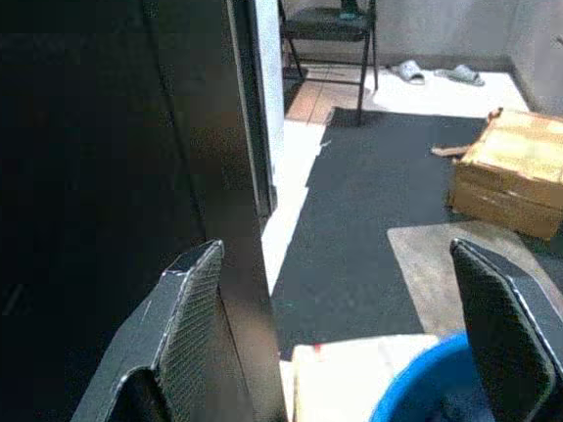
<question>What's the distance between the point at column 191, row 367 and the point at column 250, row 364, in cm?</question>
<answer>Estimated: 32.3 cm.</answer>
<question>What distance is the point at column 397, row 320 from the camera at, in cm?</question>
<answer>The camera is 94.5 cm from the point at column 397, row 320.</answer>
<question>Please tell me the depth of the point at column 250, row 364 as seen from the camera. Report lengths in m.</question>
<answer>Around 0.386 m.</answer>
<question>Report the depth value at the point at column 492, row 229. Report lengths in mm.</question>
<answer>1151 mm.</answer>
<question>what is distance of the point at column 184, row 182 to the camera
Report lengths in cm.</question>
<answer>It's roughly 21.8 cm from the lens.</answer>
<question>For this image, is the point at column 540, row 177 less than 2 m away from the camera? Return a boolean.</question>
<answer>True</answer>
